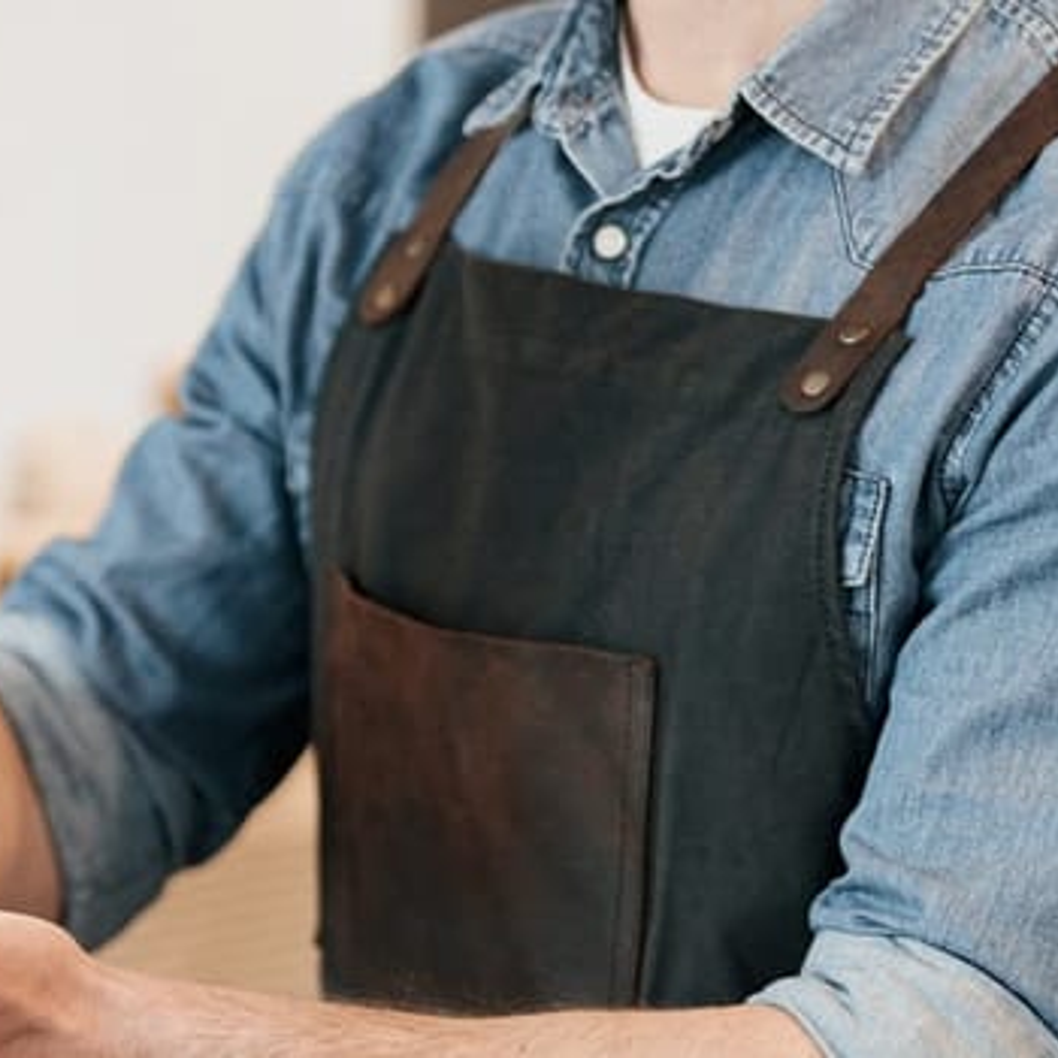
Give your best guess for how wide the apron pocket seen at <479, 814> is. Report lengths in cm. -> 15 cm
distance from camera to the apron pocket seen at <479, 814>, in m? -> 2.01 m
